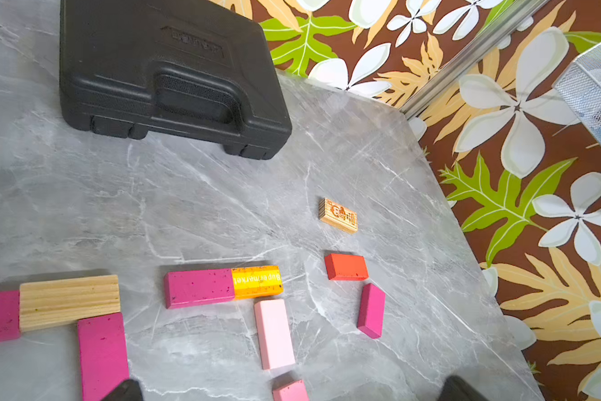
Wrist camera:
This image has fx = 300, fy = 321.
[request] Depth to the red block located at (346, 267), please.
a. 394 mm b. 706 mm c. 1264 mm d. 220 mm
[reply] a.
[request] Ignore everything else; how wide is the plain wood block located at (69, 301)?
a. 52 mm b. 91 mm c. 30 mm
[reply] c.
[request] How far is the tilted magenta block located at (371, 310) from me, looking through this camera?
a. 262 mm b. 178 mm c. 388 mm
[reply] c.
[request] In terms of distance to the camera, which is greater: the plain wood block located at (69, 301) or the printed wooden block located at (337, 214)?
a. the printed wooden block b. the plain wood block
[reply] a.
